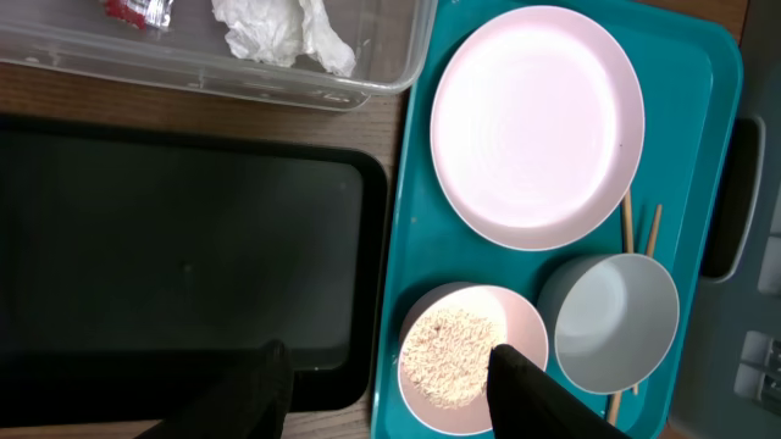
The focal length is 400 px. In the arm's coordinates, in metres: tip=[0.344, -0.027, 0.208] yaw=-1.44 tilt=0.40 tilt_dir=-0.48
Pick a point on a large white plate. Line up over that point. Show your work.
Large white plate: pixel (538, 116)
Going straight down, the gripper lands at: (325, 228)
Gap right in the image ≈ 0.173 m
Gap up in the image ≈ 0.088 m
Image right, in the arm's axes = (cos(yaw), sin(yaw)) = (cos(-1.44), sin(-1.44)) = (0.130, -0.991)
Image up, in the arm's axes = (-sin(yaw), cos(yaw)) = (0.991, 0.130)
Move = gap right × image right + gap up × image up = 0.173 × (0.130, -0.991) + 0.088 × (0.991, 0.130) = (0.110, -0.160) m
New position = tip + move = (0.344, -0.027) + (0.110, -0.160) = (0.454, -0.187) m
Distance to move = √(0.110² + (-0.160)²) = 0.194 m
Already lined up (within 0.02 m)? 0.194 ≥ 0.02, so no
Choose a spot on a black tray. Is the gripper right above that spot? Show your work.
Black tray: pixel (190, 244)
Going straight down, the gripper lands at: (325, 228)
Gap right in the image ≈ -0.095 m
Gap up in the image ≈ -0.010 m
Image right, in the arm's axes = (cos(yaw), sin(yaw)) = (cos(-1.44), sin(-1.44)) = (0.130, -0.991)
Image up, in the arm's axes = (-sin(yaw), cos(yaw)) = (0.991, 0.130)
Move = gap right × image right + gap up × image up = -0.095 × (0.130, -0.991) + (-0.010) × (0.991, 0.130) = (-0.022, 0.093) m
New position = tip + move = (0.344, -0.027) + (-0.022, 0.093) = (0.322, 0.066) m
Distance to move = √((-0.022)² + 0.093²) = 0.096 m
Lined up (within 0.02 m)? 0.096 ≥ 0.02, so no
